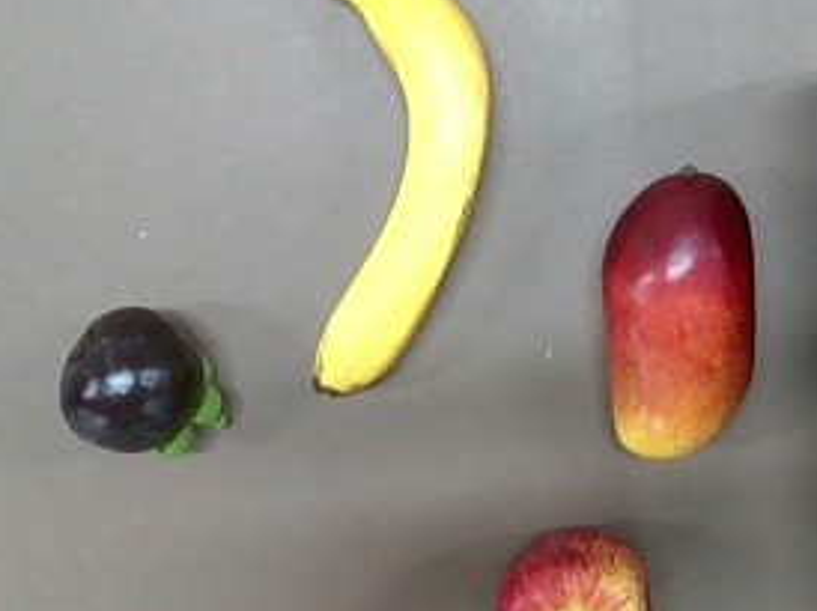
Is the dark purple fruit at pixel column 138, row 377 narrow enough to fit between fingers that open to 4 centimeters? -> nope
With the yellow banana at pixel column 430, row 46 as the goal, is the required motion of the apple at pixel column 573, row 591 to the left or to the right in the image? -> left
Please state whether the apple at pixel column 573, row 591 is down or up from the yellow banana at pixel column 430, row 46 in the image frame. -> down
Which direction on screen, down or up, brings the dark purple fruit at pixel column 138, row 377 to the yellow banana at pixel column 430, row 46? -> up
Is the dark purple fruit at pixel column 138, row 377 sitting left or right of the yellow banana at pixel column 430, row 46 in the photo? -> left
